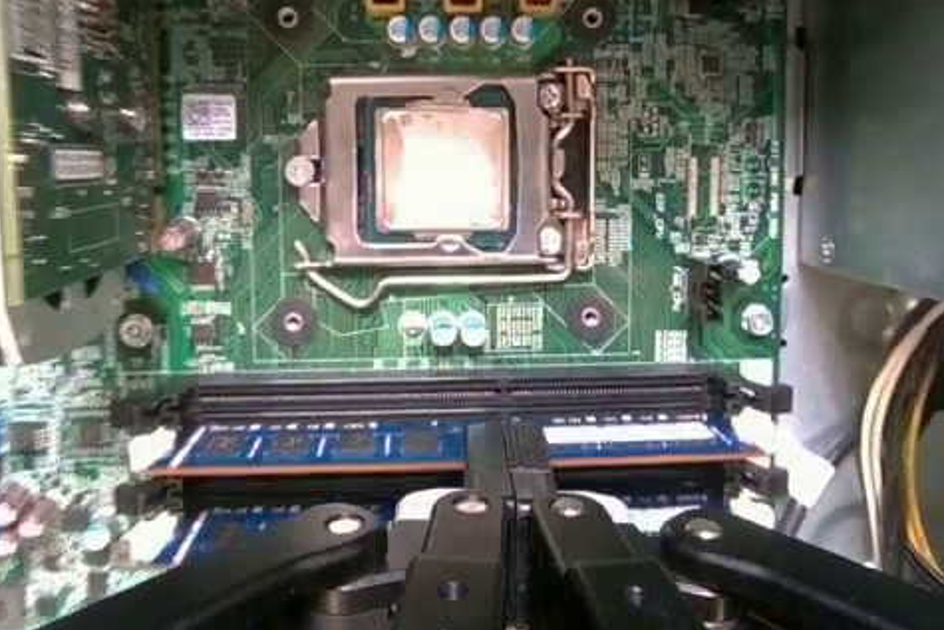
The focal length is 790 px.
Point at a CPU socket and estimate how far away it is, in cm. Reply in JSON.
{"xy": [452, 177], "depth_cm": 19.2}
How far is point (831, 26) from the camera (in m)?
0.194
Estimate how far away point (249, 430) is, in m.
0.186
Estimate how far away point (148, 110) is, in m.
0.179
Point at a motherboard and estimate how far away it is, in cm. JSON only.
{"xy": [346, 52], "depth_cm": 19.2}
